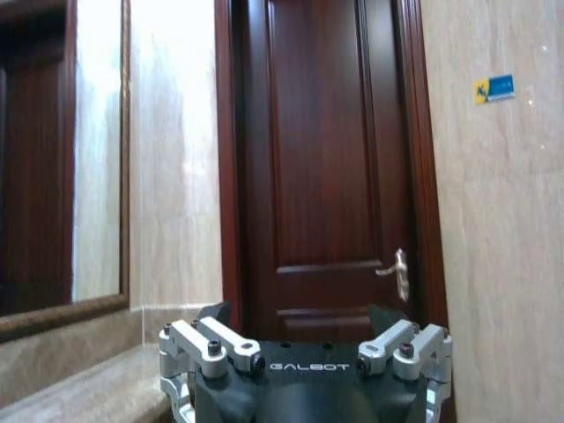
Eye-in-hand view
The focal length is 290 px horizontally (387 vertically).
Q1. is the spot at 477,90 further away than 70in from cam
Return a boolean.
A1. False

Q2. depth of the spot at 519,344
A2. 37.1in.

Q3. Depth estimate for the spot at 219,229, please.
A3. 46.7in.

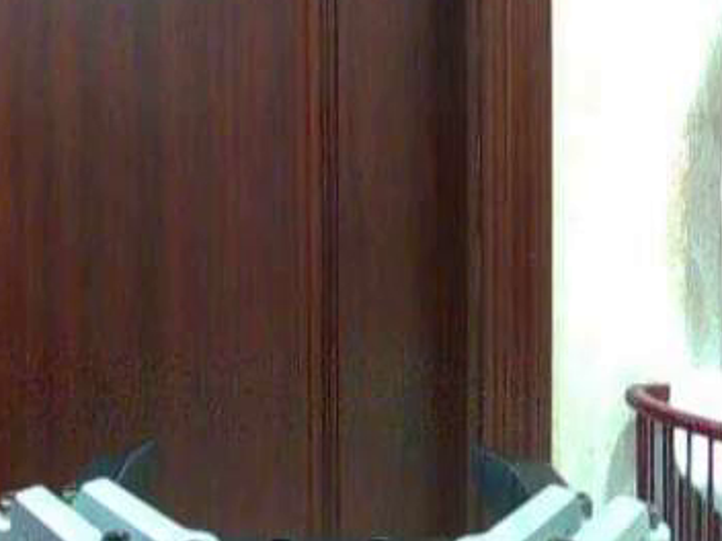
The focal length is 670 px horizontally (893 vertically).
Q4. is the spot at 544,523 further away than 4.5in from cam
Return a boolean.
A4. True

Q5. depth of the spot at 279,39
A5. 28.4in.

Q6. Depth estimate for the spot at 130,132, please.
A6. 27.7in.

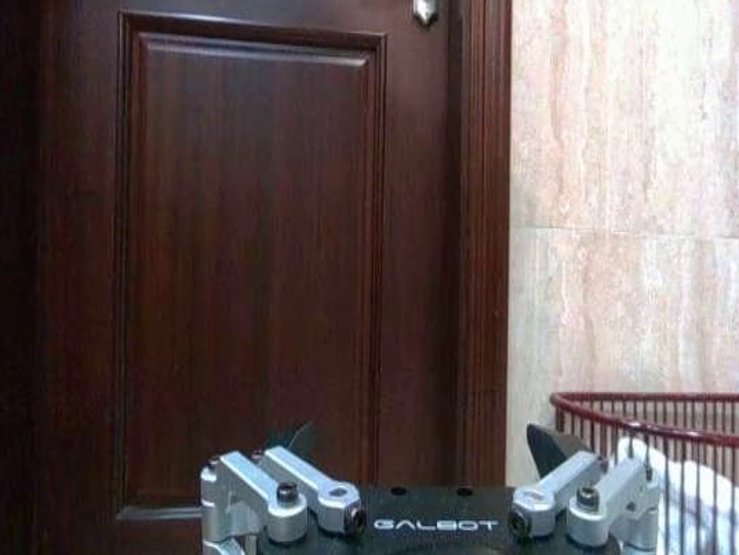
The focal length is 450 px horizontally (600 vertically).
Q7. is the spot at 62,416 further away than 40in from cam
Return a boolean.
A7. False

Q8. depth of the spot at 177,141
A8. 30.6in.

Q9. Depth estimate for the spot at 87,261, please.
A9. 30.0in.

